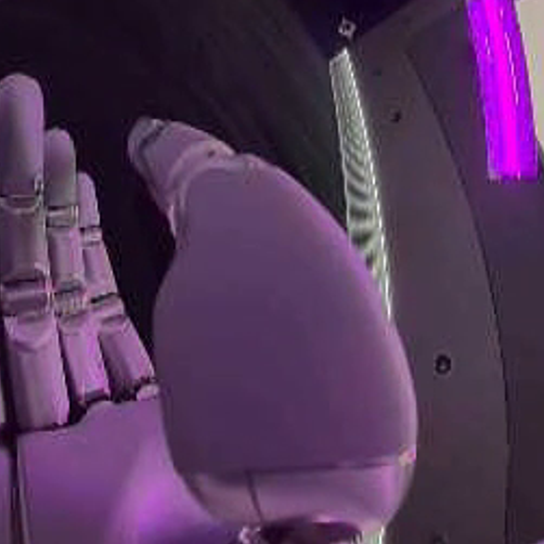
Need the farther of point (332,57) and point (397,144) from the camera.
Answer: Point (332,57)
Need the farther of point (386,1) and point (419,211) from the camera.
Answer: Point (386,1)
the camera and point (384,98) more than 100 cm apart? Yes or no?
Answer: Yes
So how far away from us is point (397,118) in this picture? I need it in cm. A rough figure will do.
Answer: 231 cm
From the camera, how far is point (378,109)? I need it in cm. A rough figure will do.
Answer: 245 cm
Please estimate how far point (384,98) lies from point (332,57). I need it in cm. A rough figure will do.
Answer: 84 cm
